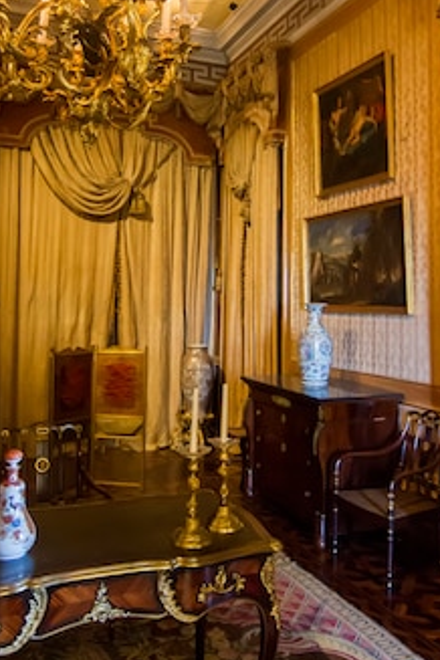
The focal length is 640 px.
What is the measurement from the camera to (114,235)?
24.1ft

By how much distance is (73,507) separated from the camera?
9.25 ft

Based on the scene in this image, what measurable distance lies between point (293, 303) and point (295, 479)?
6.20 ft

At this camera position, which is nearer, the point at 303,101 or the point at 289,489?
the point at 289,489

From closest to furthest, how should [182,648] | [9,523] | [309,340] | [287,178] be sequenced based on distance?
1. [9,523]
2. [182,648]
3. [309,340]
4. [287,178]

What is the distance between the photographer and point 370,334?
4.87 m

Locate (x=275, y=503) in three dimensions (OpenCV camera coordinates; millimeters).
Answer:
(429, 1297, 5065)

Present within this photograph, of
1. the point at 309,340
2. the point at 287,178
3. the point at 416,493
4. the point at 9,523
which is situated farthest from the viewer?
the point at 287,178

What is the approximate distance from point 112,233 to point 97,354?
61.9 inches

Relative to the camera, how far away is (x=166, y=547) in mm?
2321

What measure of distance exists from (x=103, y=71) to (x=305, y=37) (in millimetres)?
2778

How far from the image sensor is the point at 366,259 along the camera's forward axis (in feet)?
15.9

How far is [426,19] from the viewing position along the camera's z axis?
4.09m

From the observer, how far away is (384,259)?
4.63 m

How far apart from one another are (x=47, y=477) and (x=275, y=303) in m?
2.59

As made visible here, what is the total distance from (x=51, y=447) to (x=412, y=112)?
3.79m

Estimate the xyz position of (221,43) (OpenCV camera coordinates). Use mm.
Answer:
(11, -3399, 7232)

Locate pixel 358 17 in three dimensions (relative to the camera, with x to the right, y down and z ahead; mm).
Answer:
(1109, -2512, 4842)

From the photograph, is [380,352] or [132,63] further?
[380,352]

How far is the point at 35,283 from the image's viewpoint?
23.1ft

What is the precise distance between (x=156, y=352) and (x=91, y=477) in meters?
2.75

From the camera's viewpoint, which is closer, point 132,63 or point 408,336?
point 132,63

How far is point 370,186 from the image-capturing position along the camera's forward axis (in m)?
4.80
